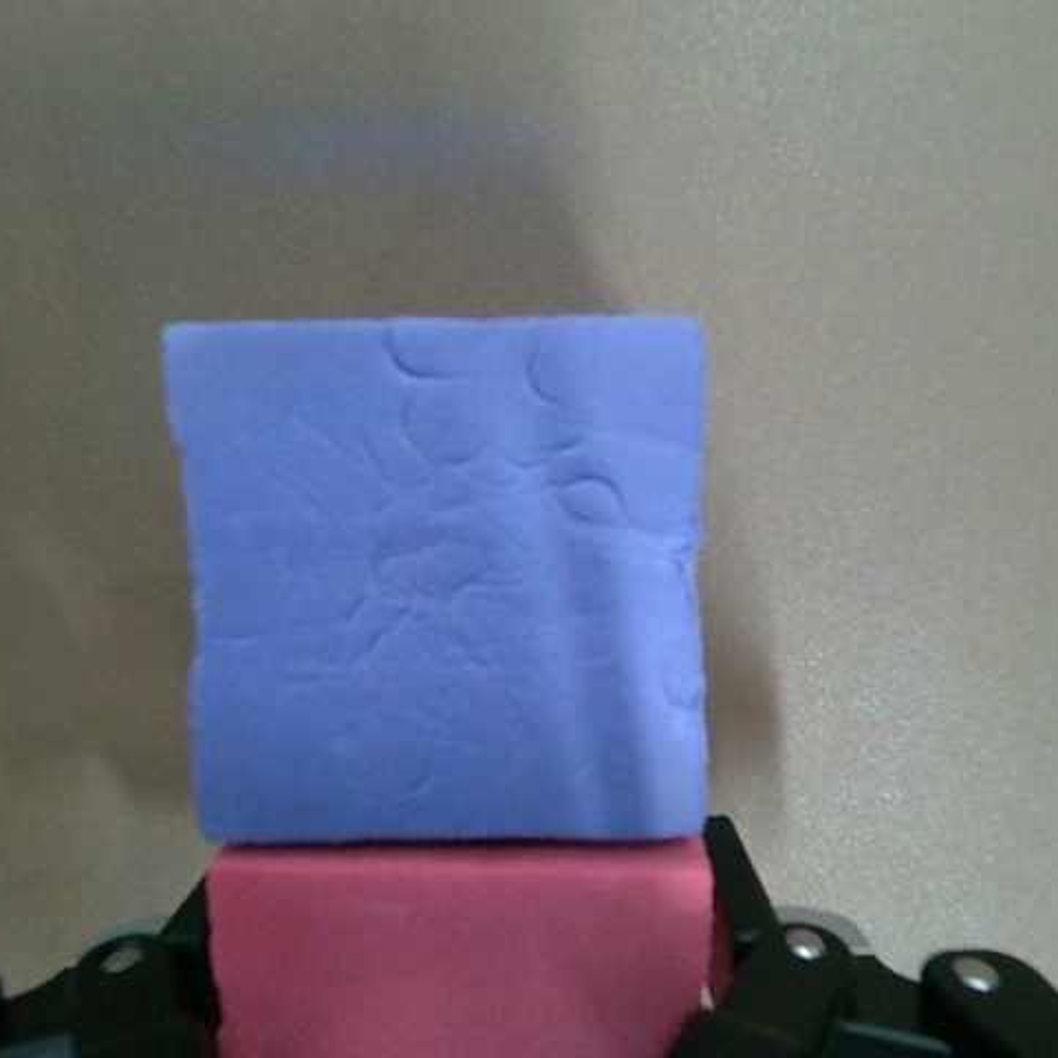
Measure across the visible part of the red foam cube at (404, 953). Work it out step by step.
Real size: about 5.9 cm
Edge pixels: (209, 959), (712, 945)
Size in pixels = sqrt((712 - 209)^2 + (959 - 945)^2) = 503 px
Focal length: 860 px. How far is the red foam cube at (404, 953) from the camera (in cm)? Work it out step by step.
Distance from the camera = focal length * real size / size in pixels = 860 * 5.9 / 503 = 10.1 cm
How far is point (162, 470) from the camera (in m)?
0.15
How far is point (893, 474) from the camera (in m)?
0.15
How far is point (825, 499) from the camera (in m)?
0.15
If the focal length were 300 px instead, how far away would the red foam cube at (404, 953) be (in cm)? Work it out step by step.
Distance from the camera = focal length * real size / size in pixels = 300 * 5.9 / 503 = 3.5 cm
